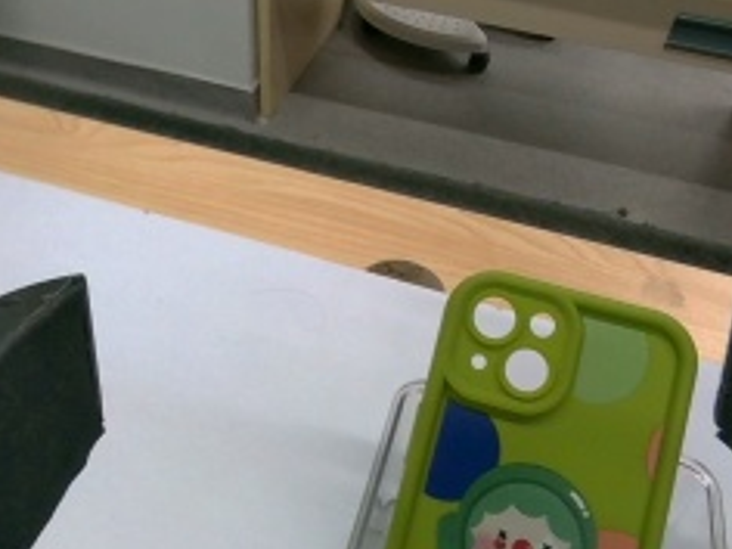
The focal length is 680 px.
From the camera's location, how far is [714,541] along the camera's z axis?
26.8 centimetres

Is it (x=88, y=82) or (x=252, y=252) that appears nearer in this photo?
(x=252, y=252)

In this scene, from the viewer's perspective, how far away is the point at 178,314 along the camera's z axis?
12.84 inches

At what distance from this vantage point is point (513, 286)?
20.8cm

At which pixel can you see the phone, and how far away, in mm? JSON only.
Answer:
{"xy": [544, 482], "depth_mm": 202}

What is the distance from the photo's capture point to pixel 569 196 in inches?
58.72

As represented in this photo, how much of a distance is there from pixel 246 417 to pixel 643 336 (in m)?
0.165

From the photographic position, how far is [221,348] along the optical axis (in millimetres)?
315

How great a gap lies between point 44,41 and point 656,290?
5.345ft

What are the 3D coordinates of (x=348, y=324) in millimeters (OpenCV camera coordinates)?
(-9, 24, 332)

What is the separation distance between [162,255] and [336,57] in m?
1.608

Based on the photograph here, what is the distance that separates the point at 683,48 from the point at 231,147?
3.083 feet

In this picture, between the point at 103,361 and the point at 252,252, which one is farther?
the point at 252,252

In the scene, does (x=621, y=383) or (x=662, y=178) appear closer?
(x=621, y=383)

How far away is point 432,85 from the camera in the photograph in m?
1.783

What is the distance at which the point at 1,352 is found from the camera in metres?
0.064

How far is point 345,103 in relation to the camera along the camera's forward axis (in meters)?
1.681

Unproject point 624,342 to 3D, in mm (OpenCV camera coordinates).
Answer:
(78, 20, 205)
